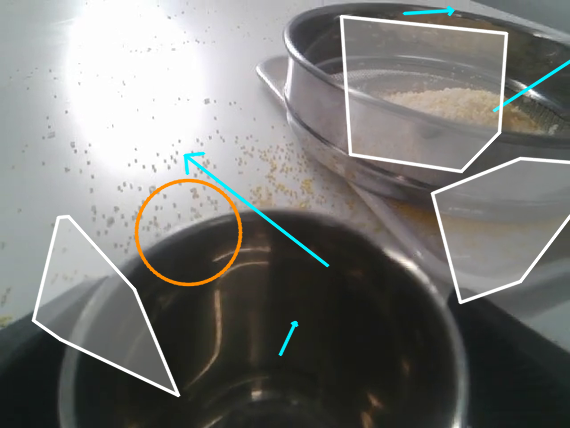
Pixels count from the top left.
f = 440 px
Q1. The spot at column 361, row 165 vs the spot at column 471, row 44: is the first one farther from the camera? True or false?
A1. False

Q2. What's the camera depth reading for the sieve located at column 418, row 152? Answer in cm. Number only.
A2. 20.3

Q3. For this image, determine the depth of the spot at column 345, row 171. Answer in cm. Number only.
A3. 23.5

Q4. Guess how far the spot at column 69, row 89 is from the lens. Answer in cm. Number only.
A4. 33.7

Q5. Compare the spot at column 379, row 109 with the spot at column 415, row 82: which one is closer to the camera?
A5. spot at column 379, row 109

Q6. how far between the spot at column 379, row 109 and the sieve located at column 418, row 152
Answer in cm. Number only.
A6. 2.7

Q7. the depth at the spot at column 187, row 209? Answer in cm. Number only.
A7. 23.2

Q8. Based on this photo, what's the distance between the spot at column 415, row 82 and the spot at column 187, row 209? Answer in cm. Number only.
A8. 23.7

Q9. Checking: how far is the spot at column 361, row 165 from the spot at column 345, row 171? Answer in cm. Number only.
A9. 1.3

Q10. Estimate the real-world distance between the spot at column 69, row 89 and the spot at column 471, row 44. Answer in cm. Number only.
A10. 32.2

